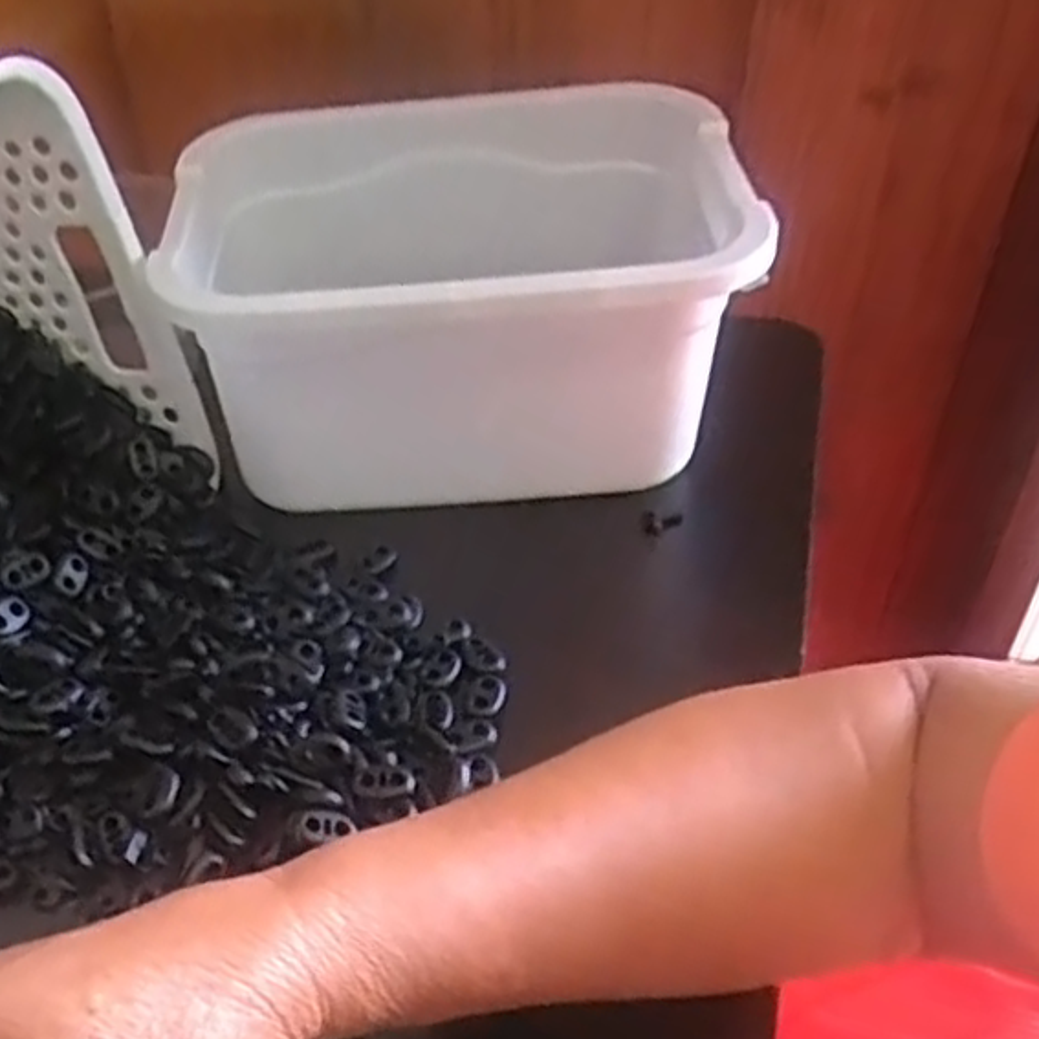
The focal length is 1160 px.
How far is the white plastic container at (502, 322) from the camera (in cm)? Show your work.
Edges: (146, 282), (780, 233)
Real size ≈ 30.7 cm
Size in the image = √((780 - 146)² + (282 - 233)²) = 636 px
Depth = focal length × real size / size in the image = 1160 × 30.7 / 636 = 56.0 cm
